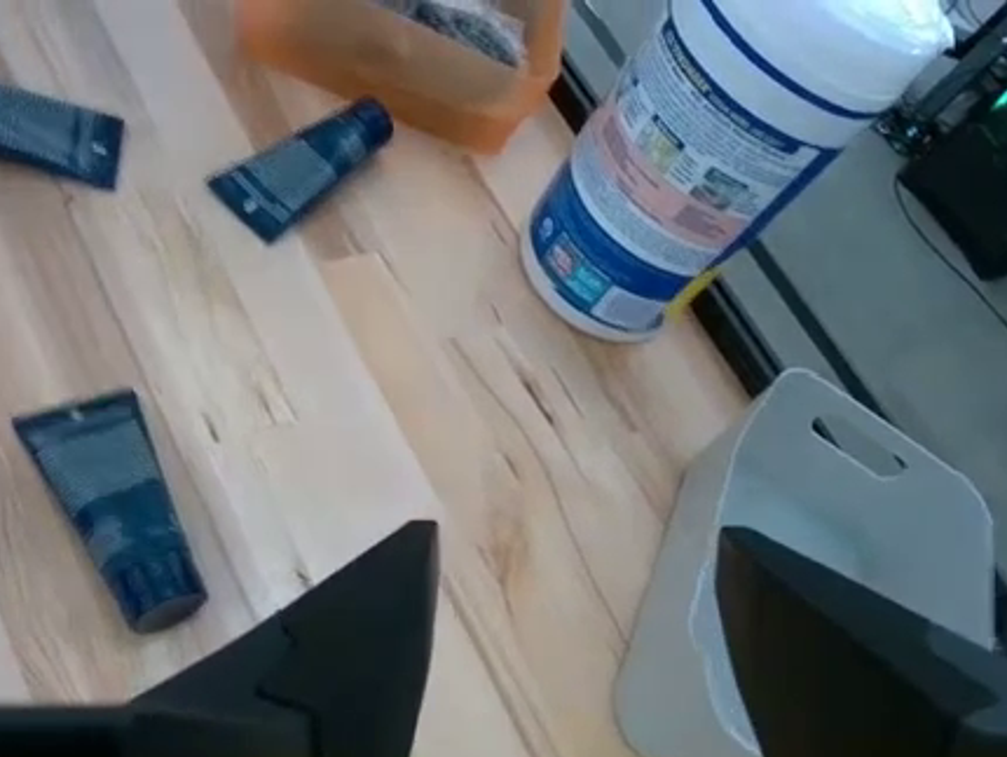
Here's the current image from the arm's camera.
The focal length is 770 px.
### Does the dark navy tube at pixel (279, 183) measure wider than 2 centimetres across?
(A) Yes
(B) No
(A) Yes

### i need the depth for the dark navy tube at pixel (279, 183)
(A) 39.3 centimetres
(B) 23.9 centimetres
(A) 39.3 centimetres

